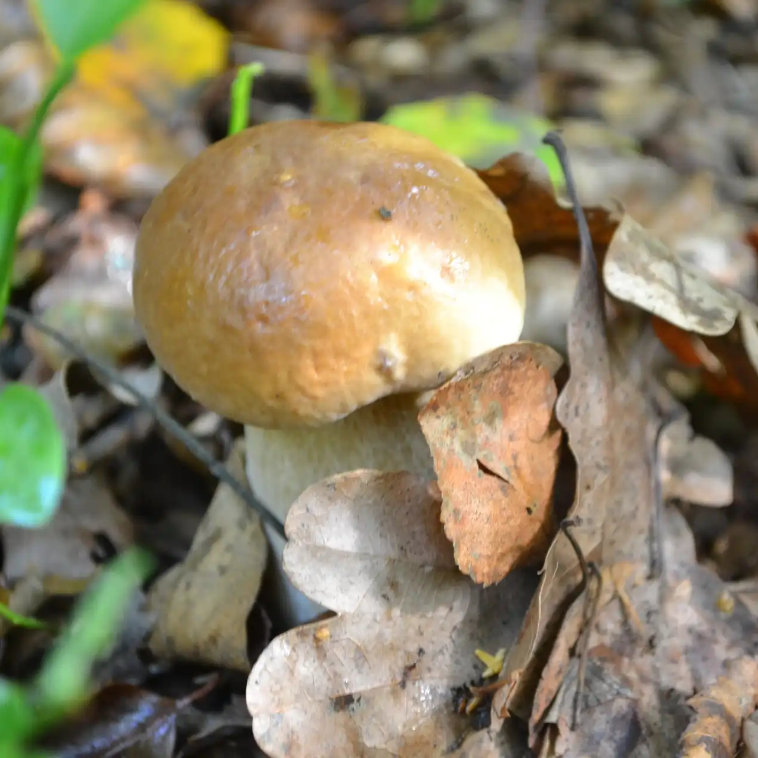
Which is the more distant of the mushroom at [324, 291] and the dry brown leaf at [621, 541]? Farther: the dry brown leaf
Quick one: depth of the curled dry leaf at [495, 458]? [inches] Maybe 5.8 inches.
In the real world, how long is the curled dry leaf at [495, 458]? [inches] I'd put the curled dry leaf at [495, 458] at 1.4 inches.
